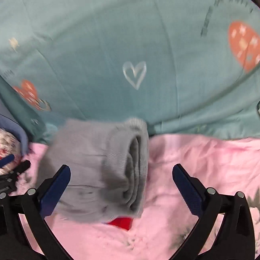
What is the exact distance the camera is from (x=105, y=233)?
0.18m

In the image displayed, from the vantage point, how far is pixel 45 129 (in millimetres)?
437

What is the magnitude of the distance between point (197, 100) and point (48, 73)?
314 mm

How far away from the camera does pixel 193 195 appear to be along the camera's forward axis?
7.1 centimetres

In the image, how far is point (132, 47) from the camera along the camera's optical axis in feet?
0.56

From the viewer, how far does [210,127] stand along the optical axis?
0.23 metres

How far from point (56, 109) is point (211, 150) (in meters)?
0.41

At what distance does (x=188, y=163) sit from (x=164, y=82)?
0.540 ft

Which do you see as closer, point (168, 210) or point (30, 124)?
point (168, 210)

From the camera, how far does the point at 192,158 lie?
227 millimetres

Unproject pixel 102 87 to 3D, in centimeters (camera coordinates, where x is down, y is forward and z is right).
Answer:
(-8.5, 23.4, -5.4)

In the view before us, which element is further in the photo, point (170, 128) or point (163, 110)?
point (170, 128)

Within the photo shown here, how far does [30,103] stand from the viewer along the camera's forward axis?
1.025 feet

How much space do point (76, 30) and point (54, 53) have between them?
7.0 centimetres

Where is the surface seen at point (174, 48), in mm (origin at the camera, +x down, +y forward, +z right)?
(-131, 160, 75)

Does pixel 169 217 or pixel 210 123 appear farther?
pixel 210 123

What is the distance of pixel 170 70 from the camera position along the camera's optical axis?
0.19 m

